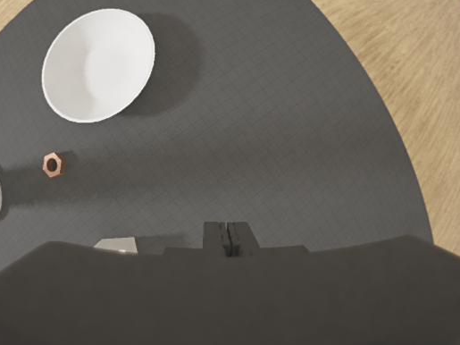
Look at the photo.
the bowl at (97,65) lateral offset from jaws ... left by 139 mm
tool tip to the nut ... 238 mm
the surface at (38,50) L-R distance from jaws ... left by 242 mm
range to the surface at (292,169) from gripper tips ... 185 mm
